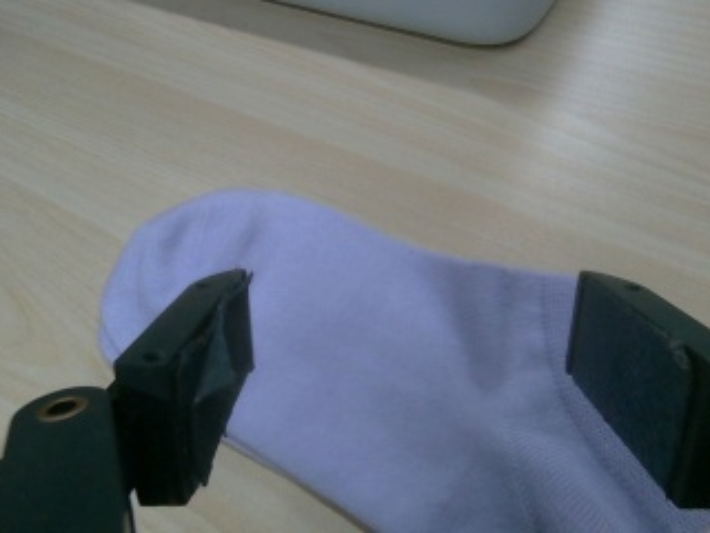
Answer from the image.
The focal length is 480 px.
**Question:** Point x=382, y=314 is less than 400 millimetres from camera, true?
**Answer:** yes

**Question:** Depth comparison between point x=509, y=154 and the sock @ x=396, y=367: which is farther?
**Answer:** point x=509, y=154

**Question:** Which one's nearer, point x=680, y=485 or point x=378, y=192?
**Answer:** point x=680, y=485

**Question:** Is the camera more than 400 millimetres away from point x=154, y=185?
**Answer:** no

